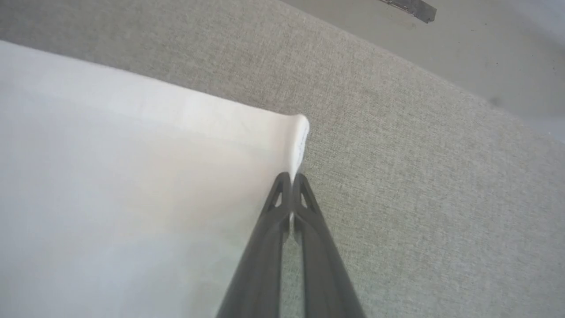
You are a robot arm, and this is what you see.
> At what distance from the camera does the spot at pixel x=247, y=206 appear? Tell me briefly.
The spot at pixel x=247, y=206 sits about 108 millimeters away.
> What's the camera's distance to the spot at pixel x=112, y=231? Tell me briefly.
That's 100 millimeters.
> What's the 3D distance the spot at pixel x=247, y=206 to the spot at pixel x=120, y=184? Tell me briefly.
approx 62 millimeters
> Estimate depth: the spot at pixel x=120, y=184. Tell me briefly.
It's about 103 millimeters away.
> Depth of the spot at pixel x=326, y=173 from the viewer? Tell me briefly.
Depth: 114 millimeters.
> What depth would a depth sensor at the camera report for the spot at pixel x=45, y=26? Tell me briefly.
It's about 100 millimeters away.
